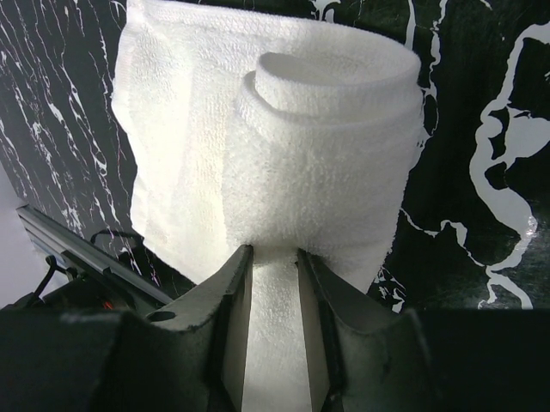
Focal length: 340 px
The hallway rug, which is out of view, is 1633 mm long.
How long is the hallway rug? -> The hallway rug is 1633 mm long.
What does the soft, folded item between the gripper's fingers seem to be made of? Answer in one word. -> Fabric
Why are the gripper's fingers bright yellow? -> They aren't yellow; they're black.
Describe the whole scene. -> A white towel lies partly folded on a dark surface with white, marble-like veins. The two black fingers of a gripper reach in from the bottom of the view, over the towel. At the lower left, there is a grey bar with dark cables near it.
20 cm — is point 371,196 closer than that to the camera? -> yes
